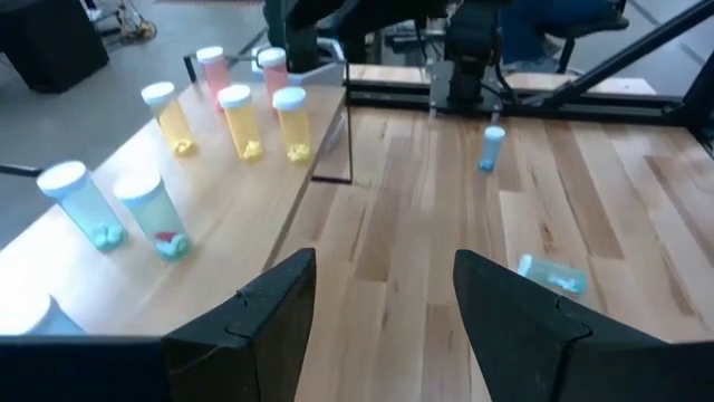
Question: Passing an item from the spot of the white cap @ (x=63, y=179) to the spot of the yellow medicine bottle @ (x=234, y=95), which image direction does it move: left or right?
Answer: Right

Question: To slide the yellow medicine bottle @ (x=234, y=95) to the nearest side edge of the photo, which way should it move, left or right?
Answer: Left

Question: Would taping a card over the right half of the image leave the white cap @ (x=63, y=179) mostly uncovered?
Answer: Yes

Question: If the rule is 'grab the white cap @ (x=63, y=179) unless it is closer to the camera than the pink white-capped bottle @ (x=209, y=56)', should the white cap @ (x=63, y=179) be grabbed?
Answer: No

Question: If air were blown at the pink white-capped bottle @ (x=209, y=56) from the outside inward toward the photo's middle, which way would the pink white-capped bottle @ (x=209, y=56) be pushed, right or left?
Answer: Right

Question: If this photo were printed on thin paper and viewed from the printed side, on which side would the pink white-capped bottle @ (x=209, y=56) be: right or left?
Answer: Left

